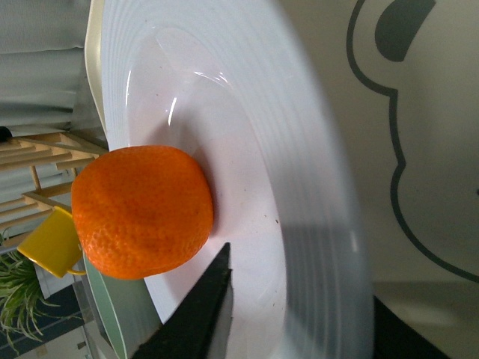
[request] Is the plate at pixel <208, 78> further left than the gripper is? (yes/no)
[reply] Yes
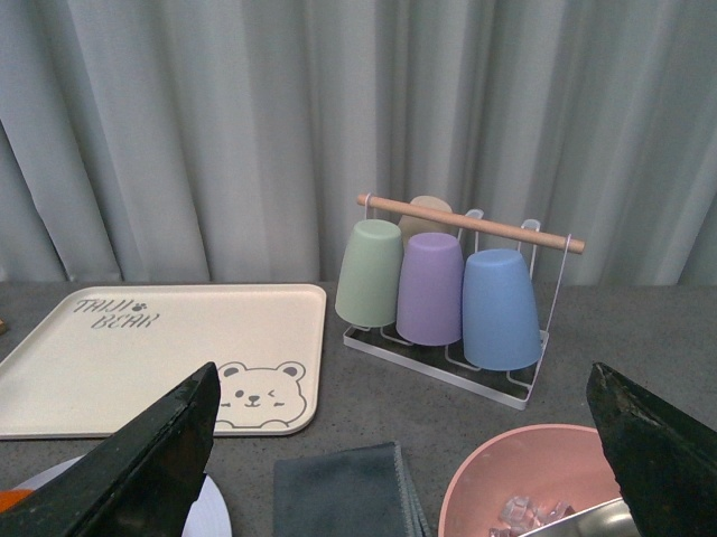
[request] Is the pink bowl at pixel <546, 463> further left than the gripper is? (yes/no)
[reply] No
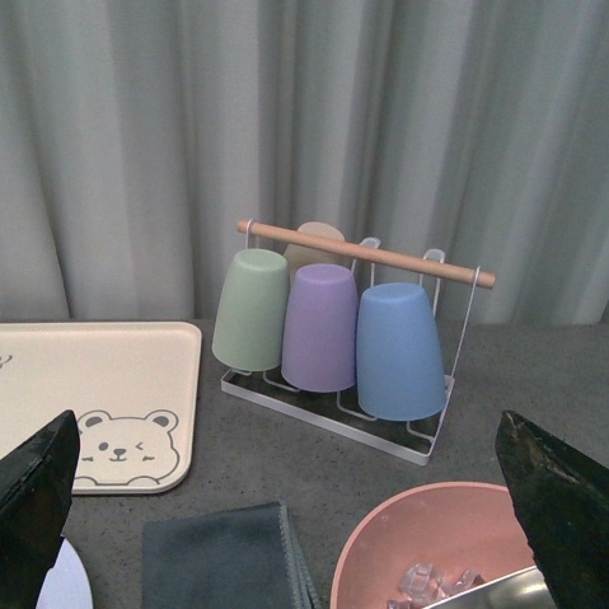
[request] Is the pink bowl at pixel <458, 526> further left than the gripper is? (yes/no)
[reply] No
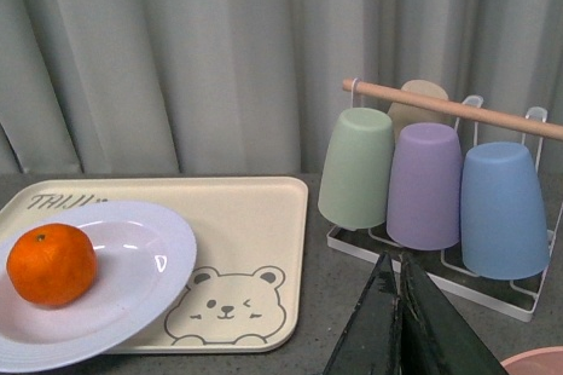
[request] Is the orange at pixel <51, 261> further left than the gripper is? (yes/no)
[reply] Yes
